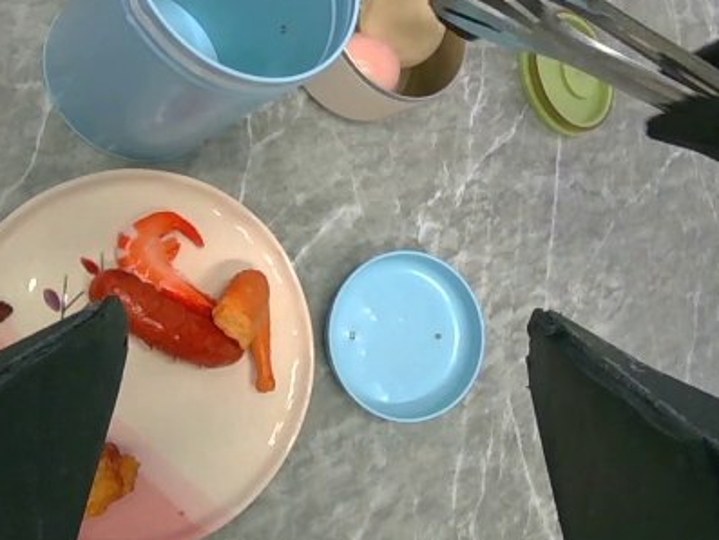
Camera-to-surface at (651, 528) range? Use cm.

Maybe 9 cm.

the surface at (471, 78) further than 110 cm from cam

no

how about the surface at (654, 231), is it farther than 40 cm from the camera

yes

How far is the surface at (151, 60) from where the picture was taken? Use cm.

The camera is 29 cm from the surface at (151, 60).

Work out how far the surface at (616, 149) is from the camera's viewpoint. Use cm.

About 68 cm from the camera.

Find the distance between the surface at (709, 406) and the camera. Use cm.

It's 9 cm away.

